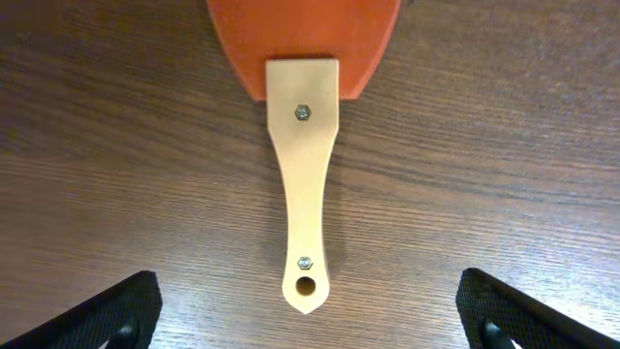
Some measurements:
Input: Give the along-axis distance from the fingertip plane to the close beige-handled orange scraper seen at (x=304, y=45). (in centimeters)
Output: Roughly 8.8 cm
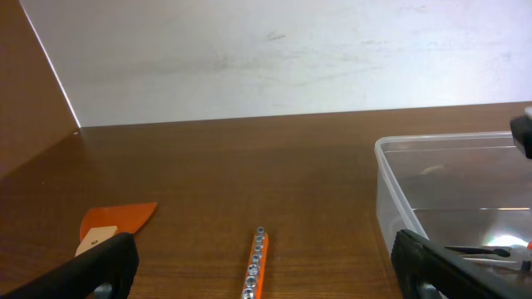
Input: Give the along-axis distance from the fingertip plane to the container seen at (x=455, y=183). (in centimeters)
Output: Roughly 19.6 cm
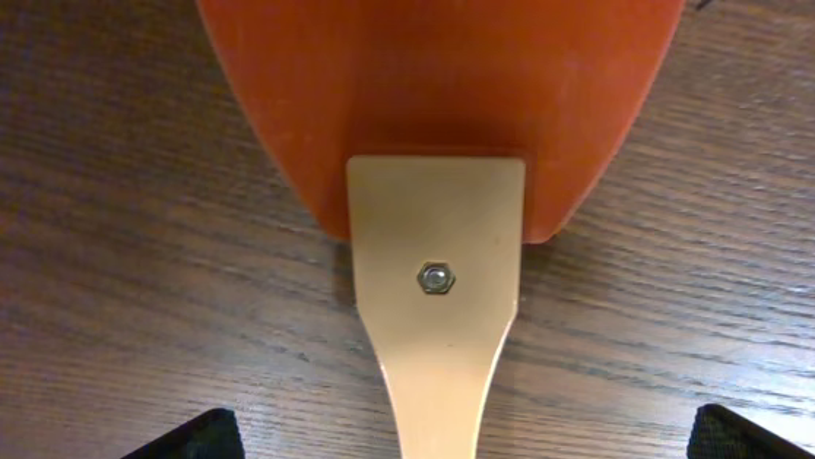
Input: Give the along-axis distance from the fingertip plane to the close beige-handled orange scraper seen at (x=443, y=110). (in centimeters)
Output: Roughly 2.3 cm
